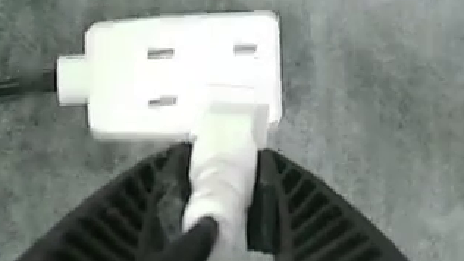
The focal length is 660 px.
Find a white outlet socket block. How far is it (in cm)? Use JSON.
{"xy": [147, 78], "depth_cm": 16.3}
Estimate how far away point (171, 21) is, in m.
0.17
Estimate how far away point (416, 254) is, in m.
0.19
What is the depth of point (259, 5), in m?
0.19
